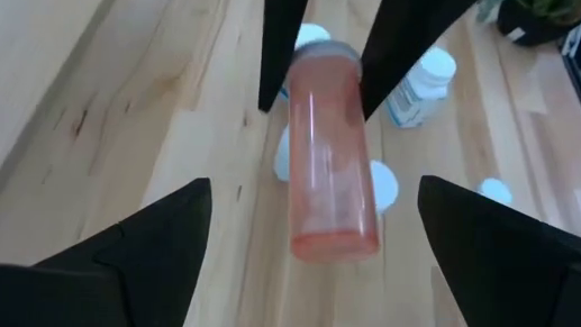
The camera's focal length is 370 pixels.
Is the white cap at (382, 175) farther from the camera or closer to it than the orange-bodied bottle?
farther
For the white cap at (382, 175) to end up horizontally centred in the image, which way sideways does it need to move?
left
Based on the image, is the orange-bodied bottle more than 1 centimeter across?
yes
